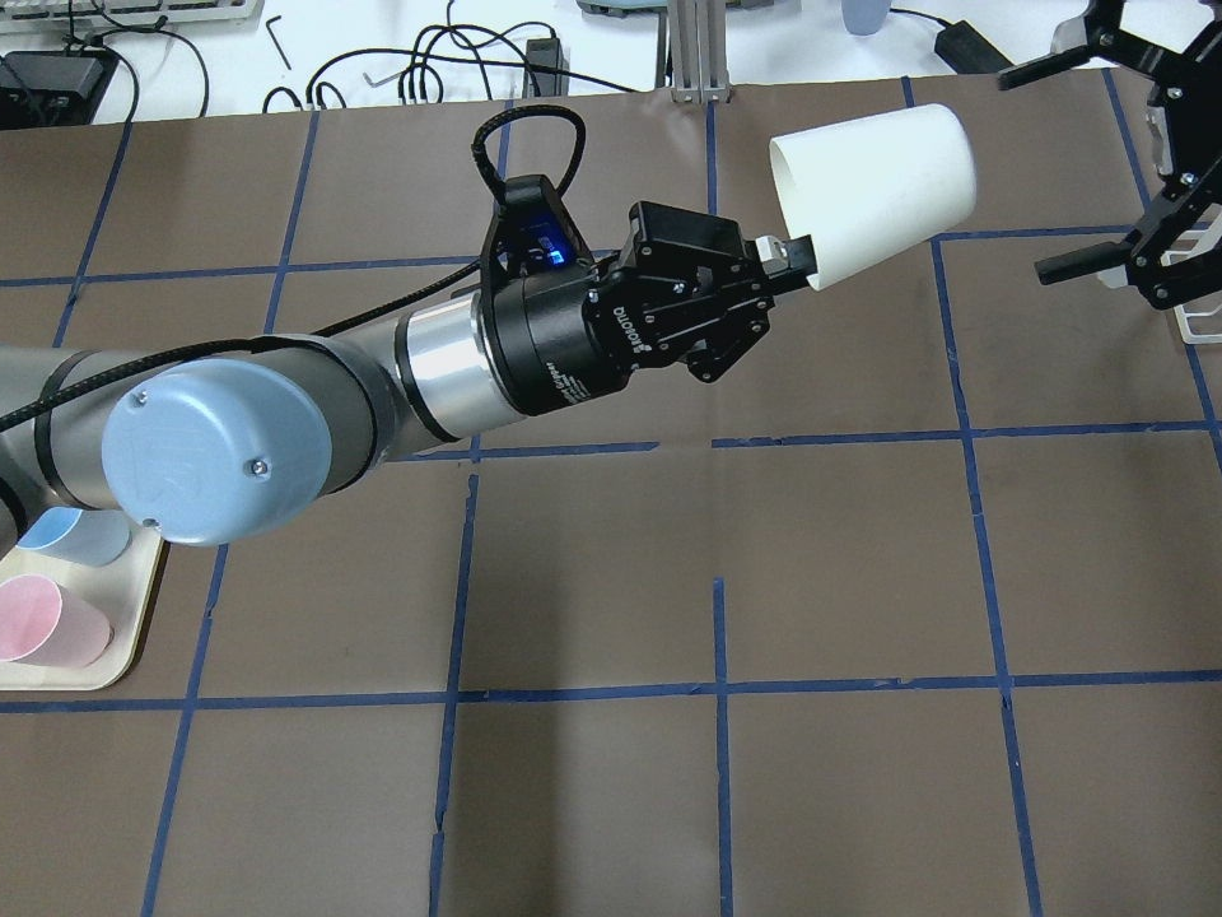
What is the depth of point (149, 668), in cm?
82.4
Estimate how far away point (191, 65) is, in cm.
126.2
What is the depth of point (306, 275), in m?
0.994
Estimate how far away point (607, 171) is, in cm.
103.7
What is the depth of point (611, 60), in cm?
121.7
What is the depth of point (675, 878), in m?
0.722
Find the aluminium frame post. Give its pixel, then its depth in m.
(699, 28), 0.971 m
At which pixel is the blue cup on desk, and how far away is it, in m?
(862, 17), 1.180 m
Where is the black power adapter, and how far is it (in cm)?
(968, 51), 115.2 cm
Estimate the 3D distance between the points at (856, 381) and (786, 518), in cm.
16.6
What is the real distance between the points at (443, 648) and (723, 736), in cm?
26.7
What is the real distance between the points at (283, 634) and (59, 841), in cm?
24.1
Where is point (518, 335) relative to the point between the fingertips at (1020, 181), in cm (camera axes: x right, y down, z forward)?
-24.5, 6.9, 3.3
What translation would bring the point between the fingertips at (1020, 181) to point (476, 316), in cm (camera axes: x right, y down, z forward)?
-26.9, 5.8, 4.1
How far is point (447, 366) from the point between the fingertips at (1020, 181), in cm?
29.9
